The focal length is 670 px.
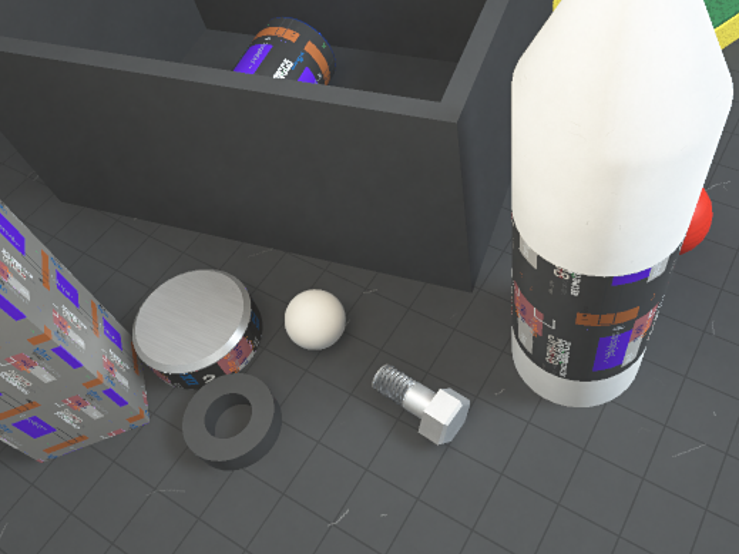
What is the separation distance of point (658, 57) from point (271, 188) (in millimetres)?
306

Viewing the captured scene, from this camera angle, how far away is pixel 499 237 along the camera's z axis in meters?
0.52

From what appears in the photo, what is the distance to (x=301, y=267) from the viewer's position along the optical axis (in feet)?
1.76

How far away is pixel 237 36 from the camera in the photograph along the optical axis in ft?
2.36

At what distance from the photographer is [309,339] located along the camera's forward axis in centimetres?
46.3

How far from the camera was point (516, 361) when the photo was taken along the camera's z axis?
0.45 metres

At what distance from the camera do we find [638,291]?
0.32 m

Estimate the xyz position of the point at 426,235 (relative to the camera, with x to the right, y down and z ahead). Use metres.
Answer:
(0.039, -0.028, 0.455)

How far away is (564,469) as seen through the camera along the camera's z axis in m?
0.41

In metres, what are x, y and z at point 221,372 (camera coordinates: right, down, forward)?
(-0.101, 0.066, 0.476)

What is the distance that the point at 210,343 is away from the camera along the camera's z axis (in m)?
0.47

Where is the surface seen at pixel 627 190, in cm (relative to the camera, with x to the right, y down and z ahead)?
(10.1, -3.4, 25.5)

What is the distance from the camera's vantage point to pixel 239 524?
0.43 meters
